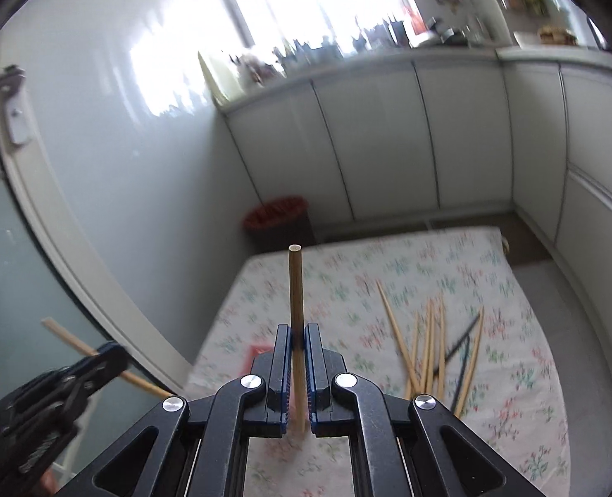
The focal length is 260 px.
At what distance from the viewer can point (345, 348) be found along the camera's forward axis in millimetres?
369

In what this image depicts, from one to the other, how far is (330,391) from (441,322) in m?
0.34

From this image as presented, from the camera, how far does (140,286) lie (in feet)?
1.66

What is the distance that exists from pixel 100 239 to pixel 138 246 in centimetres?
11.1

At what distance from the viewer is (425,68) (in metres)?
0.70

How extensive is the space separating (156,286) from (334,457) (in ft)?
1.80

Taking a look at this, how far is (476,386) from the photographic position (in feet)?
0.79

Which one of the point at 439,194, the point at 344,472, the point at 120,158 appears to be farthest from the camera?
the point at 439,194

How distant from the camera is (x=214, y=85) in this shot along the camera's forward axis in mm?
867

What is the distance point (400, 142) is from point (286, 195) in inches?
21.40

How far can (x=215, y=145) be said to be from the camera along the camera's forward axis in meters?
0.88

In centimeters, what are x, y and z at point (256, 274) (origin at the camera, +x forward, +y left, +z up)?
(59.8, 11.8, -6.2)

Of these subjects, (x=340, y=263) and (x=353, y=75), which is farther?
(x=353, y=75)

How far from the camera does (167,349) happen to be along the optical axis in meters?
0.42

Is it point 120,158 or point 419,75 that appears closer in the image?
point 120,158

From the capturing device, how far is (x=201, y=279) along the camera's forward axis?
2.378ft

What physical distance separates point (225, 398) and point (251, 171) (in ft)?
3.67

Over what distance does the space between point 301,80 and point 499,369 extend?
1.03 m

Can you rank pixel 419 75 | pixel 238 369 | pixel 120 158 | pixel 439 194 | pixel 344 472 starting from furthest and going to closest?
pixel 439 194 → pixel 419 75 → pixel 120 158 → pixel 238 369 → pixel 344 472

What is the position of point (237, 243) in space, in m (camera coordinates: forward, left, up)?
(0.947, 0.259, 0.022)

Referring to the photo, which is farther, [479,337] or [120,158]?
[120,158]

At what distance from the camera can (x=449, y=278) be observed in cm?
40.6

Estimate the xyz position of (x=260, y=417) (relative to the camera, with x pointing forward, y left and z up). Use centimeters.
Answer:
(6.2, 1.3, -4.9)
